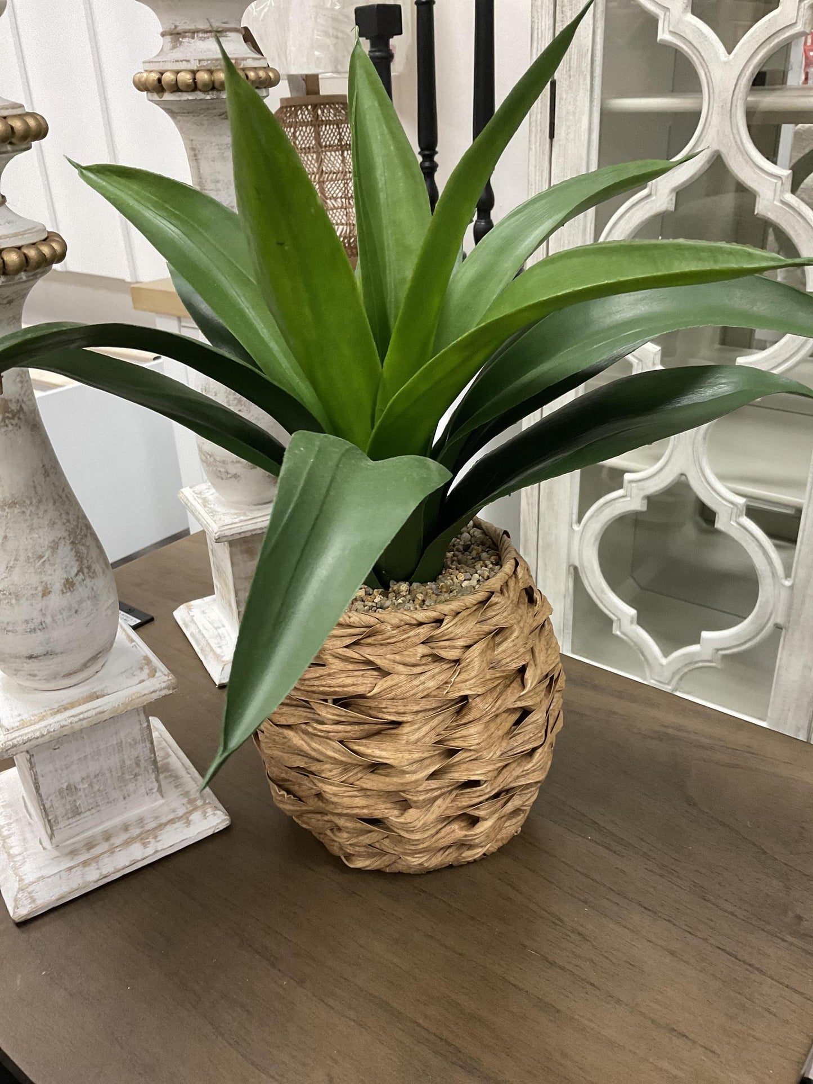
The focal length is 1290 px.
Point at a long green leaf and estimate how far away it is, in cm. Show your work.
Location: (302, 262)
Endpoints: (221, 48), (364, 445)
Size in the image = sqrt((364 - 221)^2 + (445 - 48)^2) = 422 px
True size ≈ 22.3 cm
Distance = focal length * true size / size in the image = 1290 * 22.3 / 422 = 68.2 cm
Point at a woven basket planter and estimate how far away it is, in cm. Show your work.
Location: (424, 727)
Endpoints: (310, 831), (547, 609)
Size in the image = sqrt((547 - 310)^2 + (831 - 609)^2) = 325 px
True size ≈ 19.3 cm
Distance = focal length * true size / size in the image = 1290 * 19.3 / 325 = 76.6 cm
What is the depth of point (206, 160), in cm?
95.7
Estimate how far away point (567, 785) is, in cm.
91.5
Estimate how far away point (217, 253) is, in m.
0.774
